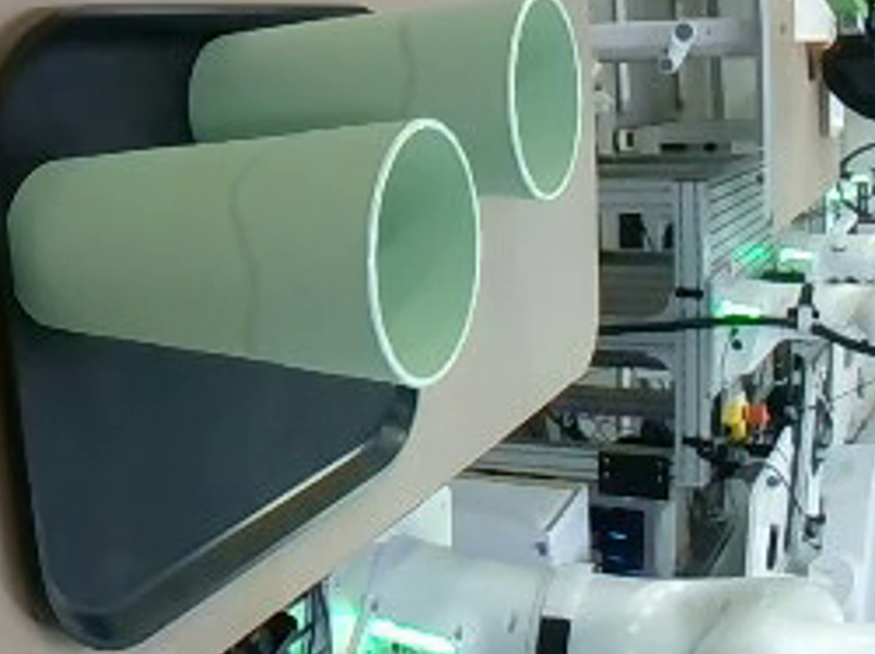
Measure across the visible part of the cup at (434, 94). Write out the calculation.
Actual size: about 17.1 cm
Edge pixels: (190, 94), (582, 94)
Apparent size = 582 - 190 = 392 px
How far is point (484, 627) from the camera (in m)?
1.003
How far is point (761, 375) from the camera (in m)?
2.774
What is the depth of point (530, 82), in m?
0.534
